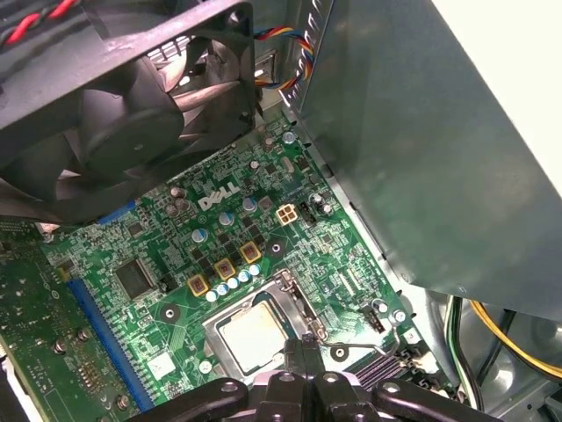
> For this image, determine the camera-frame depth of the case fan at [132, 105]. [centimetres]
10.6 centimetres
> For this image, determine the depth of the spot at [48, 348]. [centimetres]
15.4 centimetres
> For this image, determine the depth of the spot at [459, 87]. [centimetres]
9.2 centimetres
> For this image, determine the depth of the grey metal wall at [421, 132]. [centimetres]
11.8 centimetres
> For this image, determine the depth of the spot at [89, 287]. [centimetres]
20.7 centimetres
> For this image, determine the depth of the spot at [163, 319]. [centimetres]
20.8 centimetres
